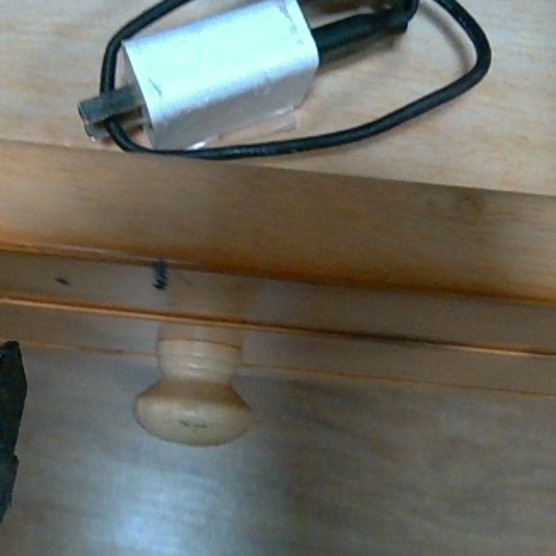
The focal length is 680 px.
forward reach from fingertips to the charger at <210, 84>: 8.4 cm
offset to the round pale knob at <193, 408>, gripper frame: 1.6 cm left, 2.5 cm down and 1.4 cm forward
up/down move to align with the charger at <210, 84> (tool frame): 1.2 cm up
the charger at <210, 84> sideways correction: 1.5 cm left
